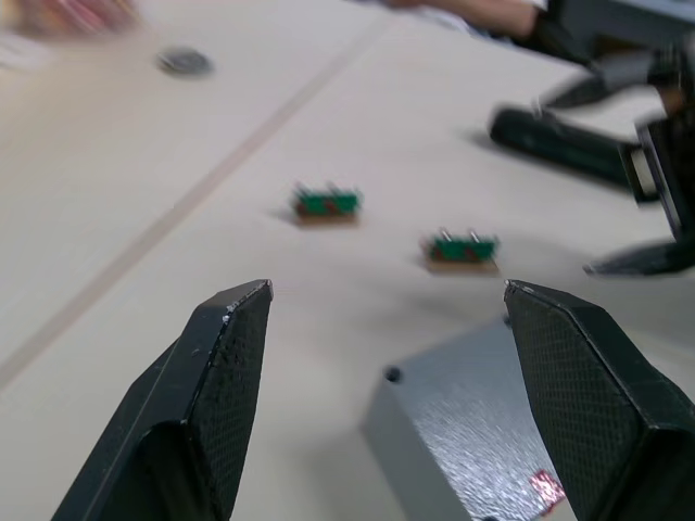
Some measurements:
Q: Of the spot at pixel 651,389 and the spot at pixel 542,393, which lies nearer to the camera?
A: the spot at pixel 651,389
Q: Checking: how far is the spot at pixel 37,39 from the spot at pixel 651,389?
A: about 21.7 inches
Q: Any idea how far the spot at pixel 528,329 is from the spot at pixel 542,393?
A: about 0.5 inches
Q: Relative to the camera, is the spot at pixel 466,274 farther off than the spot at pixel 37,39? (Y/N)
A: N
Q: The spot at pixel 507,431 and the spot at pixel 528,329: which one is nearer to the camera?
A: the spot at pixel 528,329
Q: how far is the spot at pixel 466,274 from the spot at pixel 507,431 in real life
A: about 5.6 inches
